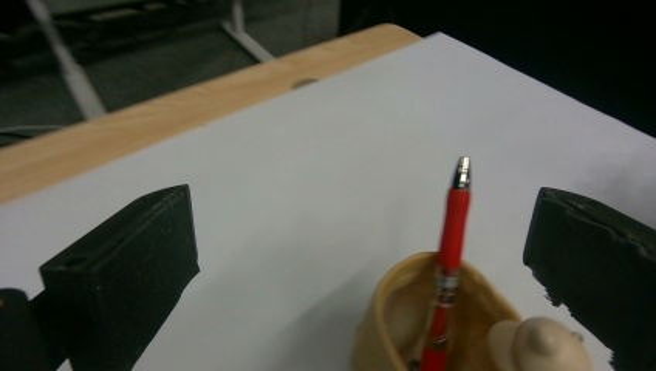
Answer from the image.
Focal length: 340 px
Judging by depth only, is the spot at pixel (183, 61) nearer to the viewer than the spot at pixel (31, 98)?
Options: No | Yes
No
How far does the spot at pixel (390, 353) lie from the point of view of this shot?
Options: 5 in | 21 in | 11 in
5 in
Compare the depth of the spot at pixel (152, 224) and the spot at pixel (520, 356); which is closer to the camera?
Options: the spot at pixel (152, 224) | the spot at pixel (520, 356)
the spot at pixel (152, 224)
Between the spot at pixel (520, 356) and the spot at pixel (183, 61), what's the distance?
Options: 8 in | 16 in | 32 in | 66 in
66 in
Work out how far the spot at pixel (152, 224) is from the spot at pixel (31, 98).
Options: 65 in | 131 in
65 in
Judging by depth only, is the spot at pixel (418, 93) nearer to the viewer than the spot at pixel (339, 245)?
Options: Yes | No
No
